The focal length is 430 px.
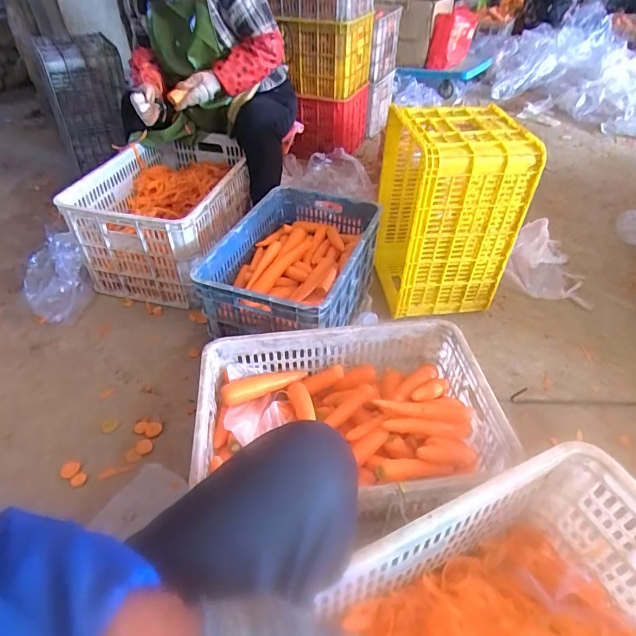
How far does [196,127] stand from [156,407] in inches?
41.40

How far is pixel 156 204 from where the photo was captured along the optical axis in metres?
1.481

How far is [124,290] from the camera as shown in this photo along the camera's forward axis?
1.343 metres

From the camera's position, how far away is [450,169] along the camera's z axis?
101.6cm

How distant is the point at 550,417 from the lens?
1.101 meters

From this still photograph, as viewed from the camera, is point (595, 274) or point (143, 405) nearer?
point (143, 405)

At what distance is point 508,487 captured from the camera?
0.634 m

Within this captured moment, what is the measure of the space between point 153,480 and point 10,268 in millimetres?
1001

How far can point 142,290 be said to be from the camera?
1327mm

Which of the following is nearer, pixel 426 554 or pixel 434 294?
pixel 426 554

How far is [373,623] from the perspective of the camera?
65.1 centimetres

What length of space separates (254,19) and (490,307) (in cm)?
120.9

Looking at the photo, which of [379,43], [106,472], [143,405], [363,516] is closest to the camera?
[363,516]

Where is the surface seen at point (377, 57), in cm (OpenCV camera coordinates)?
(28.7, -124.5, 207.1)

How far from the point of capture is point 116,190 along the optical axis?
1433 mm

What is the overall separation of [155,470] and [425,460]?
0.592m

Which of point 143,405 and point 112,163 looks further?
point 112,163

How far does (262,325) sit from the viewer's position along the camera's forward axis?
110.6cm

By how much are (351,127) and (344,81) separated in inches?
9.52

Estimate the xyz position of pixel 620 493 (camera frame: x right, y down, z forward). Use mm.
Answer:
(440, 255, 630)

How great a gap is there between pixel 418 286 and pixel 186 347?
26.84 inches

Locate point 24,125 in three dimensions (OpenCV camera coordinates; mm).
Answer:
(-1484, -974, 2186)

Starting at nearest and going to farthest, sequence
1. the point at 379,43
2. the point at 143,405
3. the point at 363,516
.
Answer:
the point at 363,516, the point at 143,405, the point at 379,43
